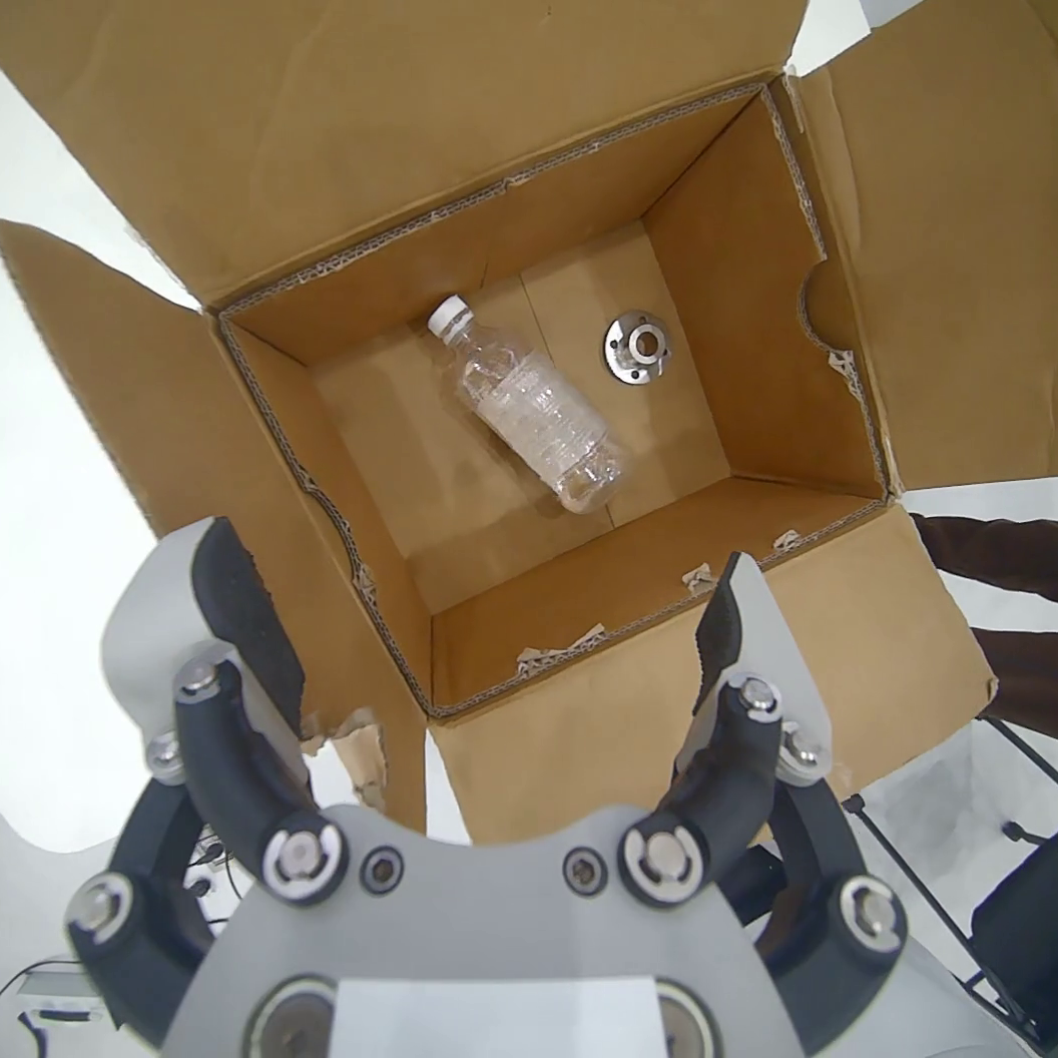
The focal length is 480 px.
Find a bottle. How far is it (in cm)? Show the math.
Position in the image: (534, 405)
Endpoints: (436, 307), (612, 489)
Span in the image = sqrt((612 - 436)**2 + (489 - 307)**2) = 253 px
Actual span ~ 18.7 cm
Depth = focal length * actual span / span in the image = 480 * 18.7 / 253 = 35.5 cm
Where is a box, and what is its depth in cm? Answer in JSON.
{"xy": [768, 332], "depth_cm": 30.0}
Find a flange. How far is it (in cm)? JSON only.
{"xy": [639, 349], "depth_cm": 38.3}
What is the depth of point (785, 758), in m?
0.08
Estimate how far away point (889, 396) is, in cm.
25.1
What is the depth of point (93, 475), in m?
0.36
